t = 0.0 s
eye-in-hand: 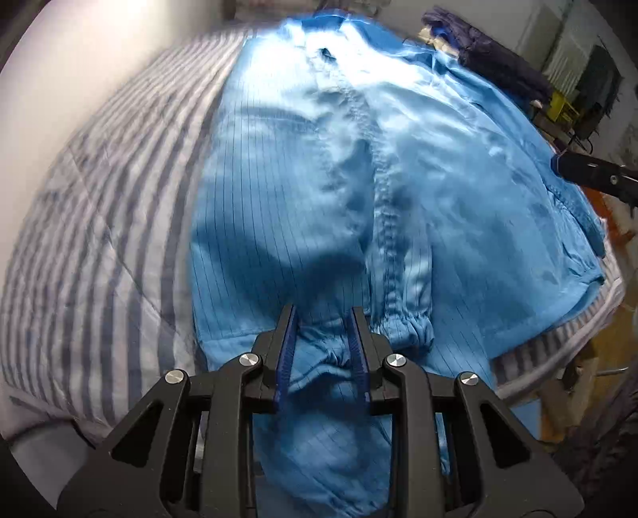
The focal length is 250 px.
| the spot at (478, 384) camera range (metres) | 0.06 |
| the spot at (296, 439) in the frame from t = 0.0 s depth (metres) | 0.09 |
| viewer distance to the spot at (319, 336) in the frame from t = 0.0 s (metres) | 0.12 |
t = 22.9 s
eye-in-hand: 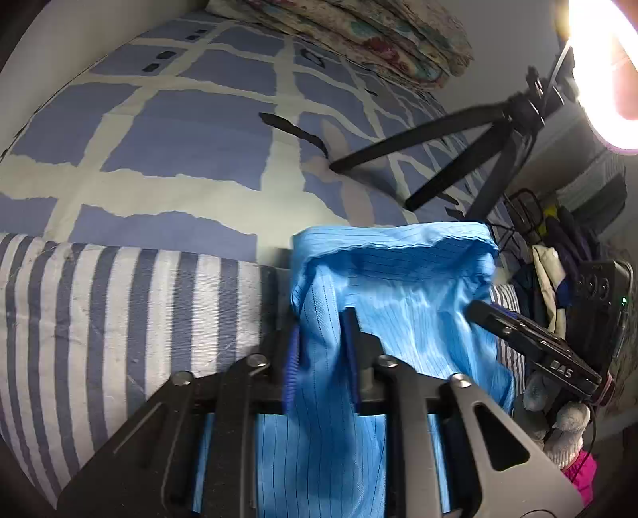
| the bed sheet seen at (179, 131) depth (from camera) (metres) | 0.15 |
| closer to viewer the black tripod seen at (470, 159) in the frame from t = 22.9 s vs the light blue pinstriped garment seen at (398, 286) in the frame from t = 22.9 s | light blue pinstriped garment |
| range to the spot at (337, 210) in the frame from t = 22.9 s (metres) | 0.19 |
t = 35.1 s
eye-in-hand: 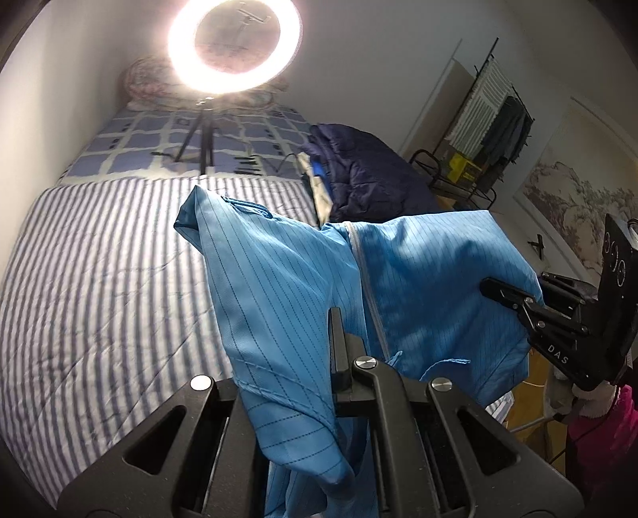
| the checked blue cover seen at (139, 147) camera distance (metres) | 0.54 |
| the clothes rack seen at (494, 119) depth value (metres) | 1.63 |
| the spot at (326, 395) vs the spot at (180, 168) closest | spot at (326, 395) |
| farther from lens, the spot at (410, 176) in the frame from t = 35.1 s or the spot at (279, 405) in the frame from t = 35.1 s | spot at (410, 176) in the frame from t = 35.1 s |
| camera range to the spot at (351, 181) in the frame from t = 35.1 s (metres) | 0.48 |
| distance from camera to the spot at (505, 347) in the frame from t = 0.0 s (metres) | 0.12 |
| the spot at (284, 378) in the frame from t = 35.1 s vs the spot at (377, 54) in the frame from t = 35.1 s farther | spot at (377, 54) in the frame from t = 35.1 s |
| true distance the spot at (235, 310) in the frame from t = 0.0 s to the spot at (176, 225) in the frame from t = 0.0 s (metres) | 0.08 |
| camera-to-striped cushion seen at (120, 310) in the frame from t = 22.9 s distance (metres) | 0.08 |
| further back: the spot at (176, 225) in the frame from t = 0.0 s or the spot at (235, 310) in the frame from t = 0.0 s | spot at (176, 225) in the frame from t = 0.0 s |
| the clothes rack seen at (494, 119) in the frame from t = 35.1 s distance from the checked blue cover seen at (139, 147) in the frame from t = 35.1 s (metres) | 2.63 |
